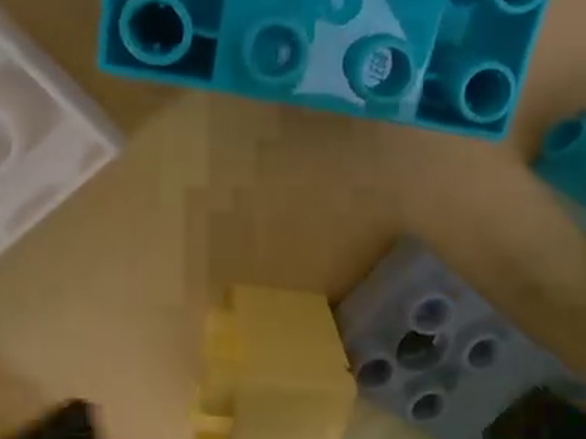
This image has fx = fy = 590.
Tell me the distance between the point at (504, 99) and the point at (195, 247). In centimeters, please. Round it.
7
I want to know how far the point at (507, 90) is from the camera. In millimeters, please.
92
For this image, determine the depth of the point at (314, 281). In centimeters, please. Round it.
13
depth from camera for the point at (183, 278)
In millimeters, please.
123
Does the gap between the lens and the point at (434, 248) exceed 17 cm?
no
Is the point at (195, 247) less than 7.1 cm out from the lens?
no
